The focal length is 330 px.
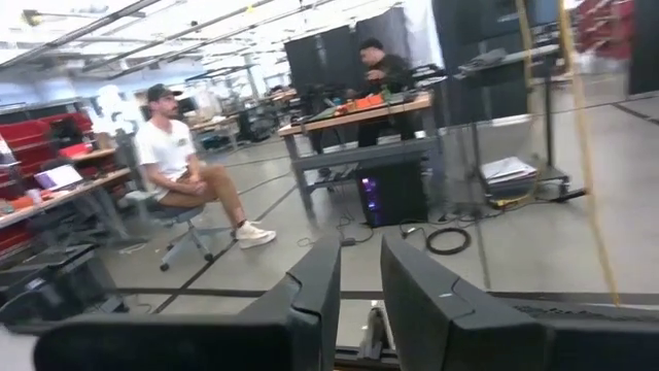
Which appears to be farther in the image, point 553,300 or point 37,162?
point 37,162

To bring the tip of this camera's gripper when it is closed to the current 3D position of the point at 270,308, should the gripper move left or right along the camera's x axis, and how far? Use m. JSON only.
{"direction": "left", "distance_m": 0.021}

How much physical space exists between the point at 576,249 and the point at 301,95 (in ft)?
7.559

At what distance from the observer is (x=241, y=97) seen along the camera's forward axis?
5.393 meters

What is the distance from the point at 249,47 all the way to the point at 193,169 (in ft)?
10.805

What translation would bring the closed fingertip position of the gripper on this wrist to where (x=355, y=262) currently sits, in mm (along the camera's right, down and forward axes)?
(149, 462, 2022)

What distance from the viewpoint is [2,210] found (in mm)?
2496

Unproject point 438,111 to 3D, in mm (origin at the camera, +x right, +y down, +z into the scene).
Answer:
(825, -578, 2556)

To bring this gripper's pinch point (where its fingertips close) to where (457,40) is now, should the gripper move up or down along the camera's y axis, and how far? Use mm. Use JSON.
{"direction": "up", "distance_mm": 975}

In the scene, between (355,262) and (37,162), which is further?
(37,162)

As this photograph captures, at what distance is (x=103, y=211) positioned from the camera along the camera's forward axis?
3.443 metres

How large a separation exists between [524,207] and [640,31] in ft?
10.357

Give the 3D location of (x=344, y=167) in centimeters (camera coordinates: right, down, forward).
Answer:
(12.1, -17.5, 298.8)

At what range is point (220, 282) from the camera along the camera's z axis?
2298 millimetres

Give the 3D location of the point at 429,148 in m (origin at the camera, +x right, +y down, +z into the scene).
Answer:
(0.706, -0.271, 2.374)

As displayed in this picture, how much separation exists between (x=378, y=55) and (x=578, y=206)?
2023mm

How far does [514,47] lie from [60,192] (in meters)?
3.672

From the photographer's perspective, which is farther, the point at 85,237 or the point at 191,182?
the point at 85,237

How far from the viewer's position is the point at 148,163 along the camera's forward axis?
233.4cm

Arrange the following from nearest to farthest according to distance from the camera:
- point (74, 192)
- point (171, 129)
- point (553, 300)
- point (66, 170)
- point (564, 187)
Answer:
point (553, 300)
point (564, 187)
point (171, 129)
point (74, 192)
point (66, 170)

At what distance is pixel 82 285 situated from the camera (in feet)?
6.636

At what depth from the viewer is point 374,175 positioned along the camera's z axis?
2343mm

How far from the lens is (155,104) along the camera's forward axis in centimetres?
239.0

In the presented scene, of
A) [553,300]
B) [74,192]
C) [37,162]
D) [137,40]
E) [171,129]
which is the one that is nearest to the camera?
[553,300]

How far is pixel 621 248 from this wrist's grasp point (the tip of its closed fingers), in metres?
2.121

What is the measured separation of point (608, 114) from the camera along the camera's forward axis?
11.629 ft

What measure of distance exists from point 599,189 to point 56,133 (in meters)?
5.168
